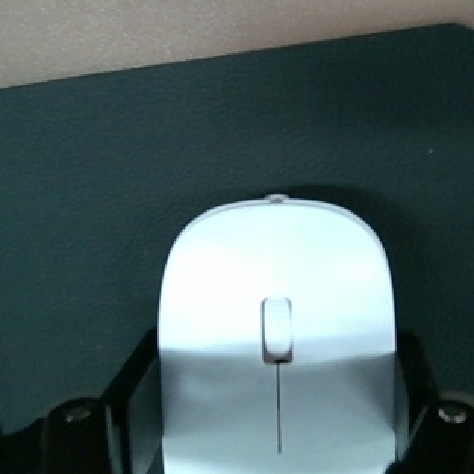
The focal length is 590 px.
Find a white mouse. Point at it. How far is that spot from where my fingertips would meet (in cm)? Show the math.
Where the fingertips would meet: at (281, 379), depth: about 16.4 cm
White mouse: at (277, 296), depth: about 14.1 cm
Ahead = object depth - fingertip depth = 14.1 - 16.4 = -2.3 cm
Right of the fingertips: about 0.1 cm
Down from the fingertips: about -2.9 cm
Straight-line distance = sqrt(ahead^2 + right^2 + down^2) = sqrt((-2.3)^2 + 0.1^2 + (-2.9)^2) = 3.7 cm
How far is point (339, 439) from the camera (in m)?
0.144
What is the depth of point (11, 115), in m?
0.161
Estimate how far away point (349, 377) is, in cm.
14.2
